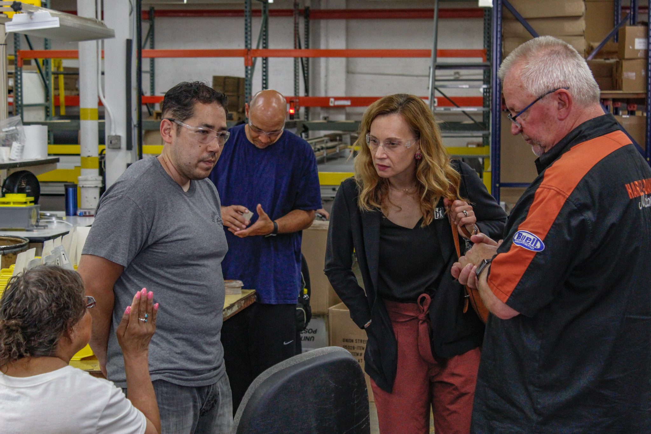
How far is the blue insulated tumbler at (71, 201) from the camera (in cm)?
467.2
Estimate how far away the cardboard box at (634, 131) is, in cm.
530.9
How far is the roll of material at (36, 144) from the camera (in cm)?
458.2
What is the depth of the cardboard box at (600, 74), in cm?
551.2
